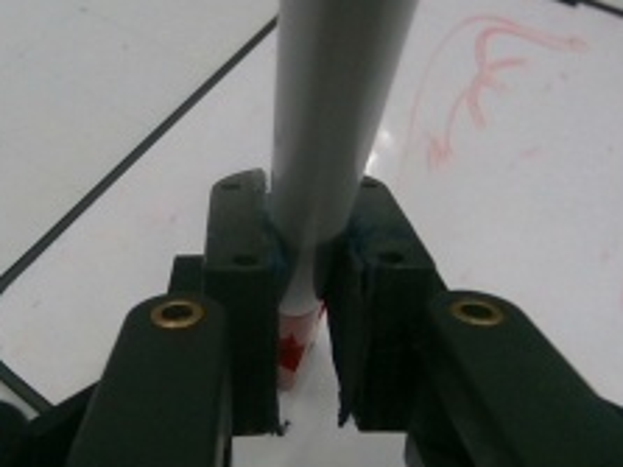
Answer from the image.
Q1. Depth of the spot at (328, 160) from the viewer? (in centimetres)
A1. Roughly 7.8 cm from the viewpoint.

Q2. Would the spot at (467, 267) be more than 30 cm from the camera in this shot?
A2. No.

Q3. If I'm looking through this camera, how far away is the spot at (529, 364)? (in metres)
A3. I'd say 0.069 m.

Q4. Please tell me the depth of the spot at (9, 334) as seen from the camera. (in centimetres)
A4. The camera is 14.4 cm from the spot at (9, 334).

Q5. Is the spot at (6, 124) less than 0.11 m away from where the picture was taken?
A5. No.

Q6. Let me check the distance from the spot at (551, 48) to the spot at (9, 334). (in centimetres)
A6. Around 18.2 cm.

